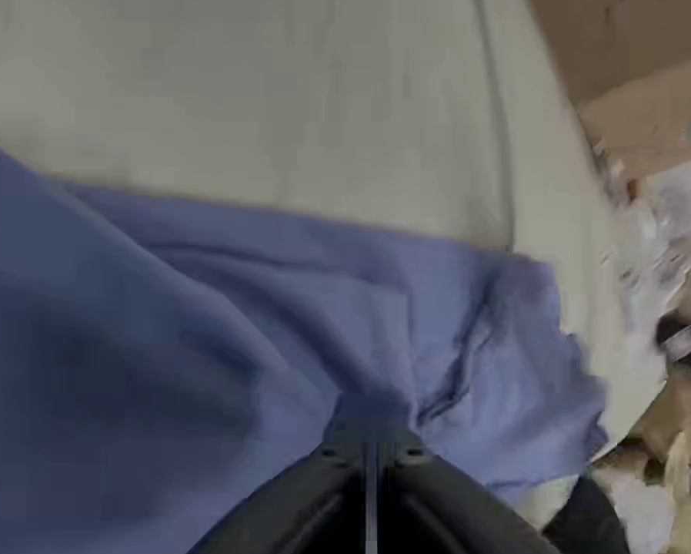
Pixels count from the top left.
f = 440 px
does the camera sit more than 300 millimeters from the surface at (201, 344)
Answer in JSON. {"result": false}
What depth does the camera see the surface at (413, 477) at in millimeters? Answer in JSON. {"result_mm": 80}
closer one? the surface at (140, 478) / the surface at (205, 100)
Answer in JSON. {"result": "surface at (140, 478)"}
